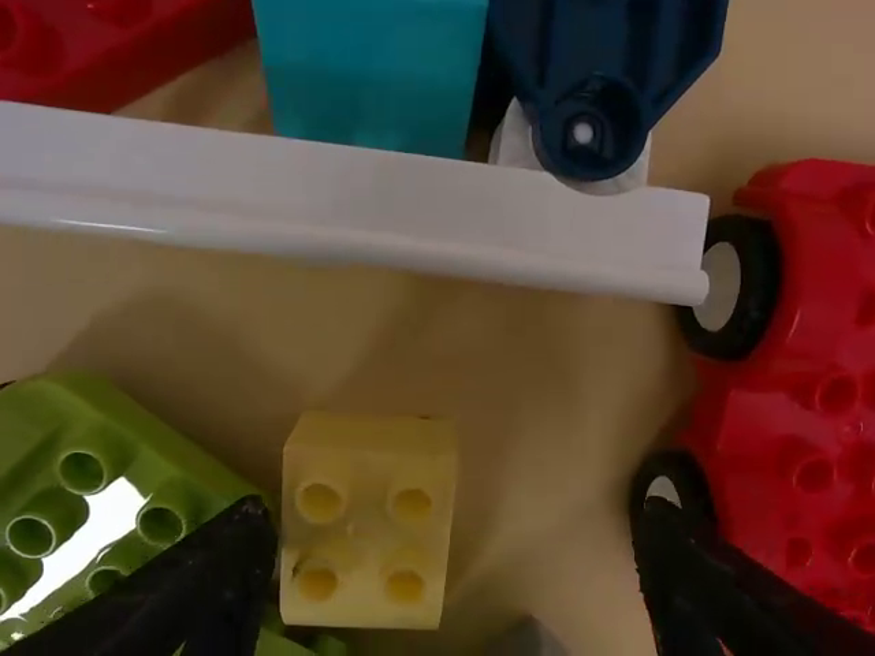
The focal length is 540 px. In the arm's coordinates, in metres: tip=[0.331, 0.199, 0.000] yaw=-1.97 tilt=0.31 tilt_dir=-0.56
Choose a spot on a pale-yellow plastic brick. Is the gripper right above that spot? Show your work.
Pale-yellow plastic brick: pixel (369, 481)
Spot straight below the gripper: (450, 510)
Offset right in the image: about -0.016 m
Offset up in the image: about 0.006 m
Image right, in the arm's axes = (cos(yaw), sin(yaw)) = (cos(-1.97), sin(-1.97)) = (-0.389, -0.921)
Image up, in the arm's axes = (-sin(yaw), cos(yaw)) = (0.921, -0.389)
Move = offset right * image right + offset up * image up = -0.016 * (-0.389, -0.921) + 0.006 * (0.921, -0.389) = (0.012, 0.012) m
Target = tip + move = (0.331, 0.199) + (0.012, 0.012) = (0.343, 0.211) m
Length of the move = sqrt(0.012^2 + 0.012^2) = 0.017 m
Lined up (within 0.02 m)? 0.017 < 0.02, so yes
